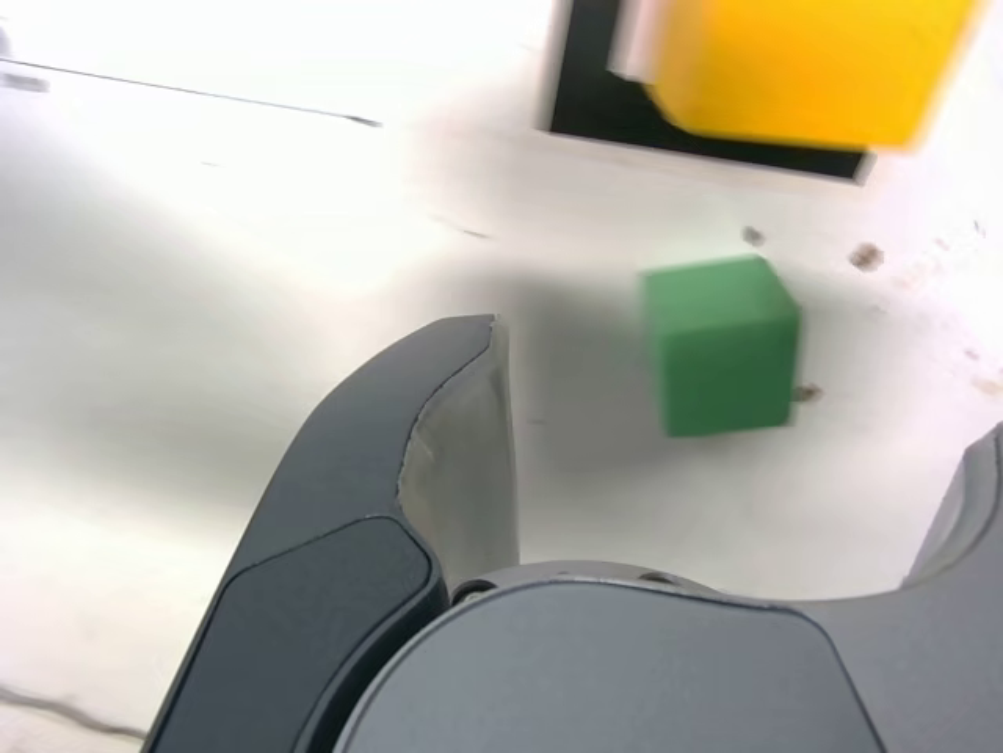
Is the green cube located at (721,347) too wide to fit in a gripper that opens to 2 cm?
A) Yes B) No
A
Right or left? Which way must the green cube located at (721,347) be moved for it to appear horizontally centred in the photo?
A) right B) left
B
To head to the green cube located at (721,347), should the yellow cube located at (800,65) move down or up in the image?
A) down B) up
A
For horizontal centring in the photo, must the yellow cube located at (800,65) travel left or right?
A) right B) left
B
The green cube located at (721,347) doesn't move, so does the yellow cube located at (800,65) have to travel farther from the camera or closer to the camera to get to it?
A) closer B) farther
B
